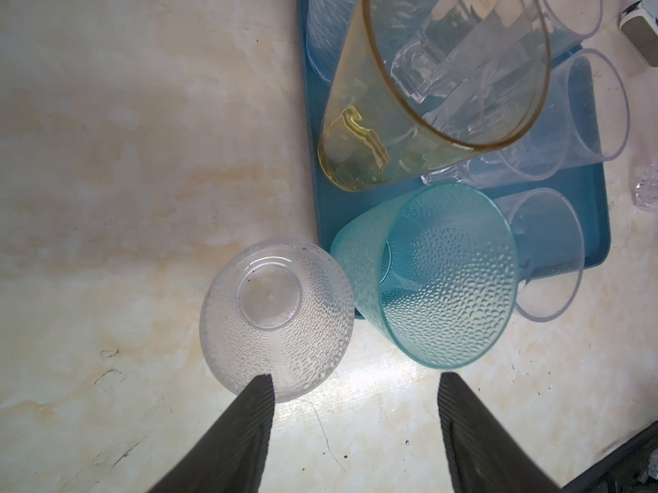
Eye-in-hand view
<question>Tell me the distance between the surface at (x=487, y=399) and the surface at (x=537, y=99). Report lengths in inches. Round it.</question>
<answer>11 inches</answer>
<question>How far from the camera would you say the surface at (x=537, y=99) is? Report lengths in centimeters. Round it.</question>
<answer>10 centimeters</answer>
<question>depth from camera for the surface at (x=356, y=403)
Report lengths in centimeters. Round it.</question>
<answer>23 centimeters</answer>
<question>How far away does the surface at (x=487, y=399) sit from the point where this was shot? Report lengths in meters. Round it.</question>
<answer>0.27 meters</answer>
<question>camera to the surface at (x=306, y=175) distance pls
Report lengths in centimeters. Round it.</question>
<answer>22 centimeters</answer>
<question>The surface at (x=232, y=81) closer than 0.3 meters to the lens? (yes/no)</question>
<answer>yes</answer>
